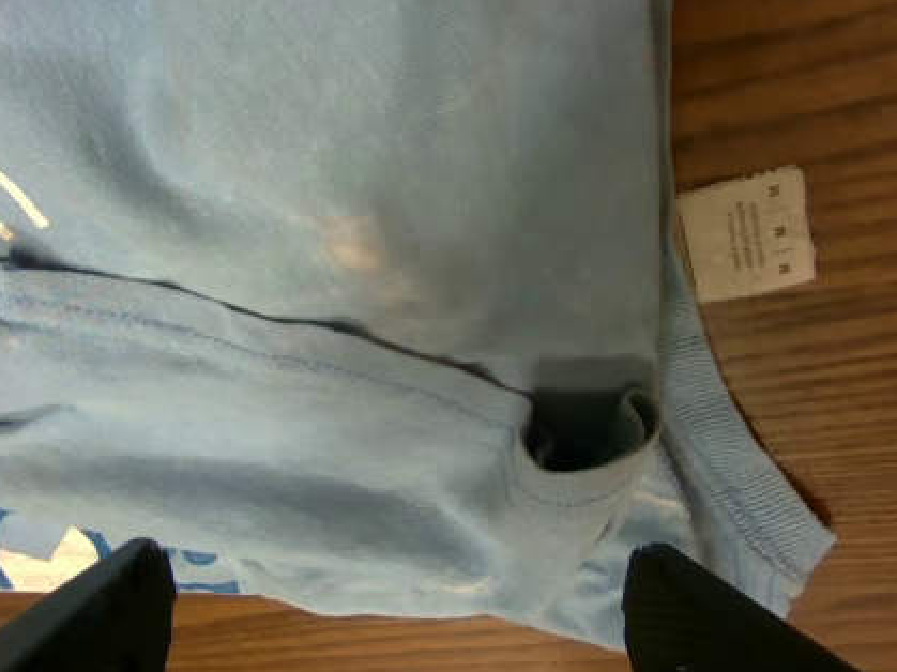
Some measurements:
The horizontal offset in the image from the tool tip to the small white label near (x=741, y=217) is 7 centimeters right.
Along the tool axis, the small white label near (x=741, y=217) sits beyond the tool tip by 7 centimeters.
